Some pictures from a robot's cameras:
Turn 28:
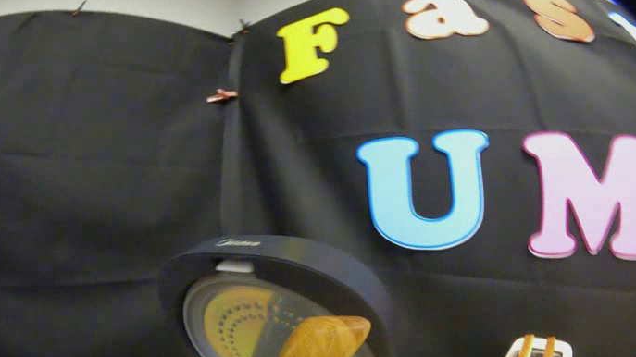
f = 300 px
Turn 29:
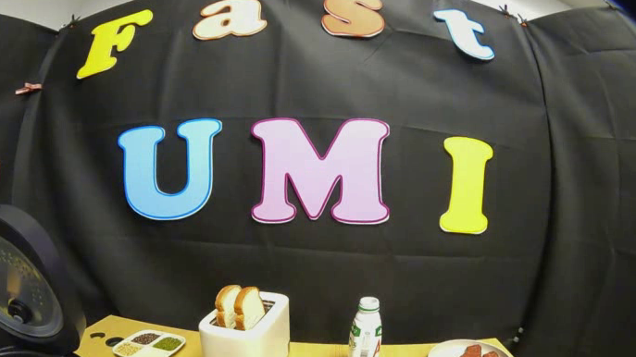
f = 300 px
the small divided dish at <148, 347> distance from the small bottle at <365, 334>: 507 mm
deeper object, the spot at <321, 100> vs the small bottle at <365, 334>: the spot at <321, 100>
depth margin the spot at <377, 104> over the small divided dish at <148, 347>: 310 mm
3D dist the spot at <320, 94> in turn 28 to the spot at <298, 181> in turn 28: 315 mm
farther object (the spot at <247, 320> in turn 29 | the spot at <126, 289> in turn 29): the spot at <126, 289> in turn 29
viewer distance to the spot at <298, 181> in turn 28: 824 mm
